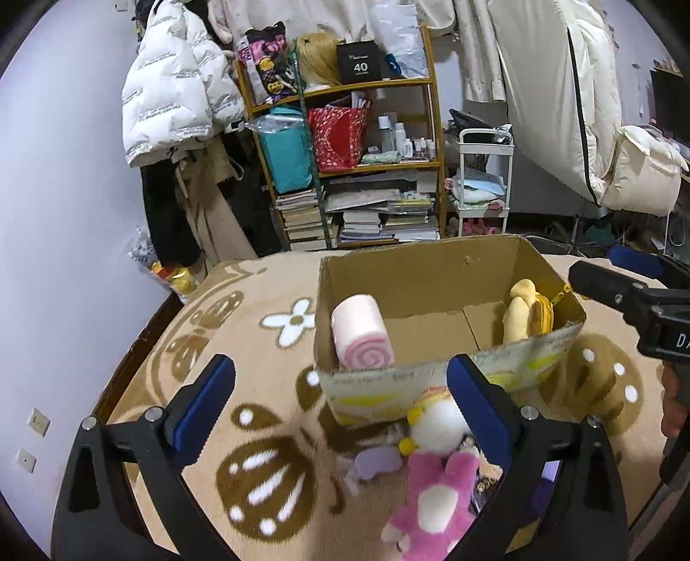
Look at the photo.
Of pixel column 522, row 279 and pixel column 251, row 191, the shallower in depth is pixel column 522, row 279.
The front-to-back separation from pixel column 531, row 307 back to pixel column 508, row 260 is 6.3 cm.
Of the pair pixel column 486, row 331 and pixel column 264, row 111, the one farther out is pixel column 264, row 111.
